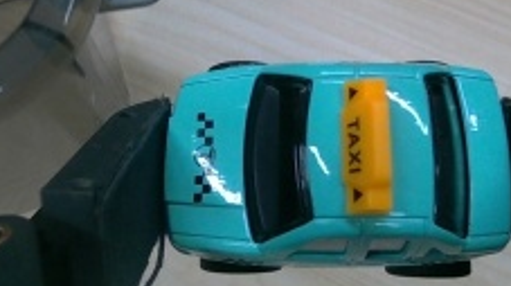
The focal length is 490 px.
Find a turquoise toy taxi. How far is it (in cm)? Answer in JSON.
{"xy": [336, 165], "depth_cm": 7.3}
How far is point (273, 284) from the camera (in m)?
0.210
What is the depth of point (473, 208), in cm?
7.4
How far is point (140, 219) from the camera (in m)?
0.072
